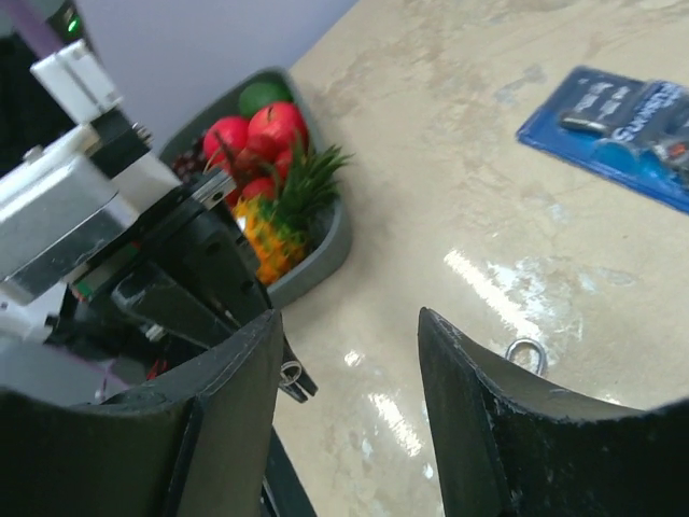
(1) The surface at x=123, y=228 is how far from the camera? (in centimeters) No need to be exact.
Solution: 13
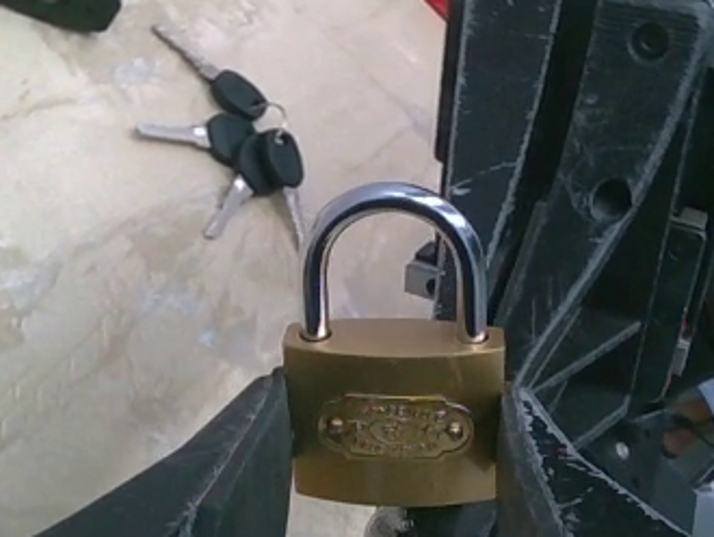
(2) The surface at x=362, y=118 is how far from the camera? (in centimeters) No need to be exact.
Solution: 48
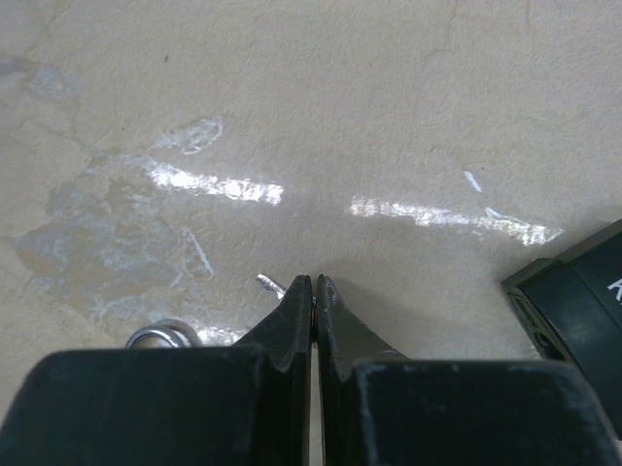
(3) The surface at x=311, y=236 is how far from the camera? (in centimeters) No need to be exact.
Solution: 16
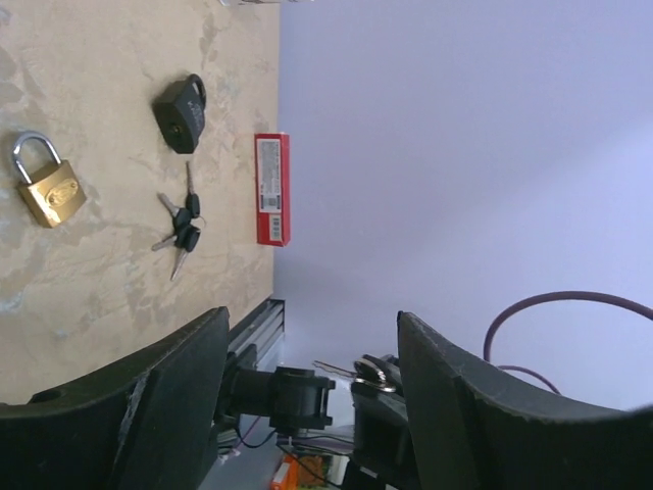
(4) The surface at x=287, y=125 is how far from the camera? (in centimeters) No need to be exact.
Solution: 80
